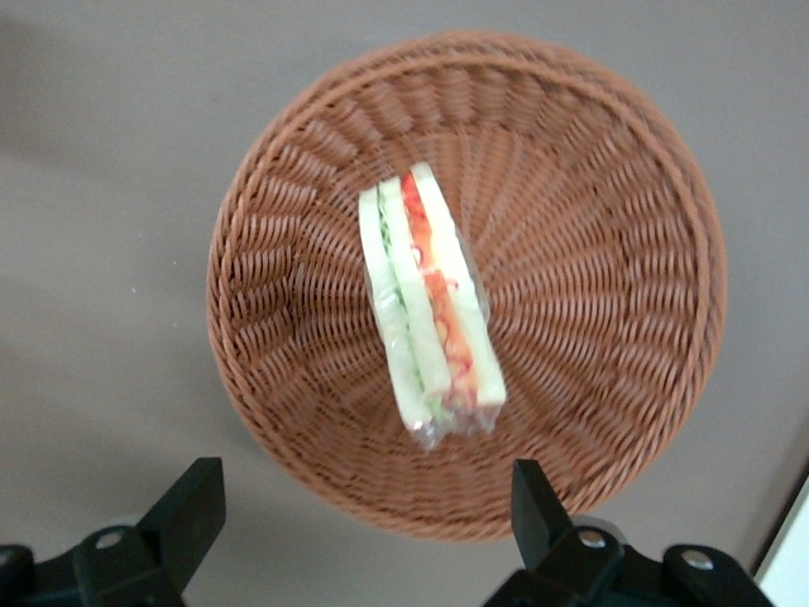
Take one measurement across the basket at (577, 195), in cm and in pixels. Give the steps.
Real size ≈ 28.8 cm
Edge pixels: (218, 363), (713, 208)
Apparent size = √((713 − 218)² + (363 − 208)²) = 519 px
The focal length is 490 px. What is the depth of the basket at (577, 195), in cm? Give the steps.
Depth = focal length × real size ÷ apparent size = 490 × 28.8 ÷ 519 = 27.2 cm
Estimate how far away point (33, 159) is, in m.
0.32
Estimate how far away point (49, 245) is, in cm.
33.3
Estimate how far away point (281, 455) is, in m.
0.30
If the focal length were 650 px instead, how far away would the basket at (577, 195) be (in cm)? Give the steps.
Depth = focal length × real size ÷ apparent size = 650 × 28.8 ÷ 519 = 36.1 cm
